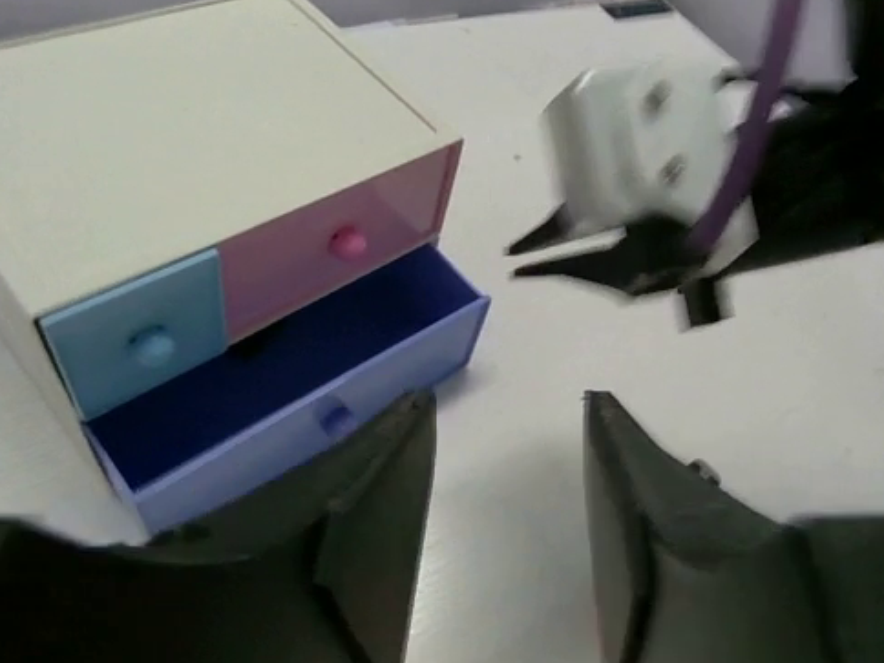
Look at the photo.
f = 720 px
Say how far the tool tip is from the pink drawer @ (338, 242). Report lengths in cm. 26.2 centimeters
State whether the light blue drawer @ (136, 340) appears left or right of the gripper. left
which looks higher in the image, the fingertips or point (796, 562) the fingertips
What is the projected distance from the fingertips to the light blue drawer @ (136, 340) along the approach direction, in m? 0.114 meters
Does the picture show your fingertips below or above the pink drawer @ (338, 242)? below
